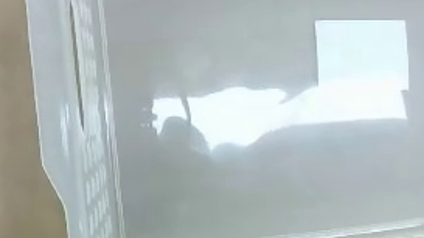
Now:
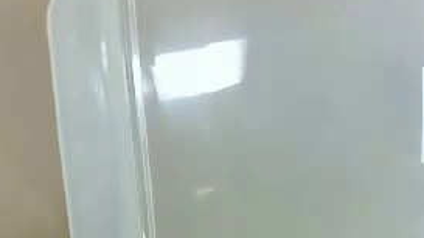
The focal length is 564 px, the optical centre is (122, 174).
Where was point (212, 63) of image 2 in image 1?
out of view
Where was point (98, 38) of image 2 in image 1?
moved
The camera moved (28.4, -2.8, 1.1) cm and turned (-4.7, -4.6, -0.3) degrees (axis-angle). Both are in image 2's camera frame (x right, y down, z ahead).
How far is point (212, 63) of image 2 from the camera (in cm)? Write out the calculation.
Same point in image 1: out of view, so can't triangulate
Depth by eye ≈ 18.7 cm
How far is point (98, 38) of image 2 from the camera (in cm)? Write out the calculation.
Same point in image 1: it moved, so can't triangulate
Depth by eye ≈ 10.1 cm
